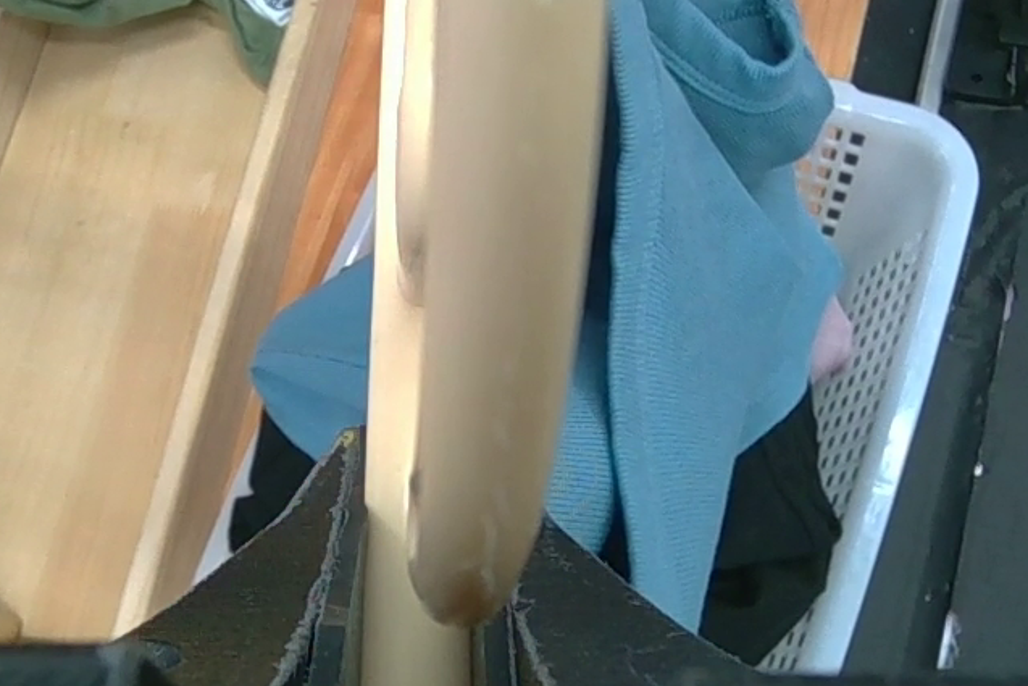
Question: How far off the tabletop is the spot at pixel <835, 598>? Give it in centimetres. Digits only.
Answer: 10.3

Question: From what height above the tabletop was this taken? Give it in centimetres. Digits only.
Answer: 54.9

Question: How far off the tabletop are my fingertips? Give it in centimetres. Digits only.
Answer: 40.7

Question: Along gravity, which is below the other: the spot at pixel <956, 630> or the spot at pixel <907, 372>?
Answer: spot at pixel <956, 630>

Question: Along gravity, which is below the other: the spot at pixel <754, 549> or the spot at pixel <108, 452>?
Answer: spot at pixel <108, 452>

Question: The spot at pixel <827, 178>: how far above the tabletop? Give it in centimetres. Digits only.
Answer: 5.4

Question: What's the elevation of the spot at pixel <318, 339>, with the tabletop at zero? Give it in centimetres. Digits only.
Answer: 14.9

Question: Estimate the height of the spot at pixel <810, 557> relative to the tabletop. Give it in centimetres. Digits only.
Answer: 11.3

